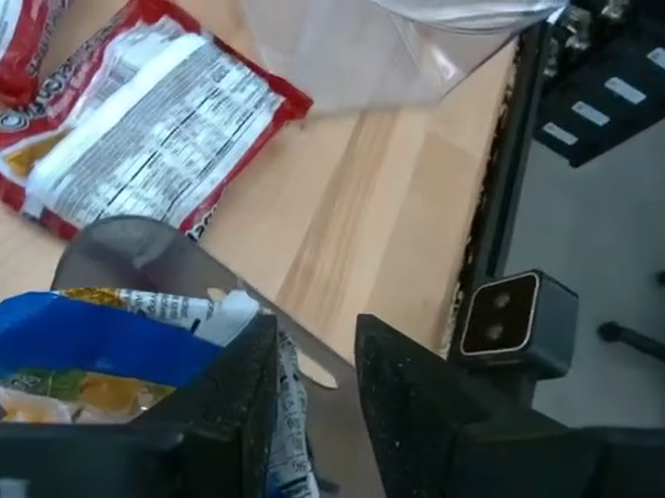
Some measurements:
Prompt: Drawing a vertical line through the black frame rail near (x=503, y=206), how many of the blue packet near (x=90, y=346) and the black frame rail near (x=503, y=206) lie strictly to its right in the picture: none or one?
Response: none

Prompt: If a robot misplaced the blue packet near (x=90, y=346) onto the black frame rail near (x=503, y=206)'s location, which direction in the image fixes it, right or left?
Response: left

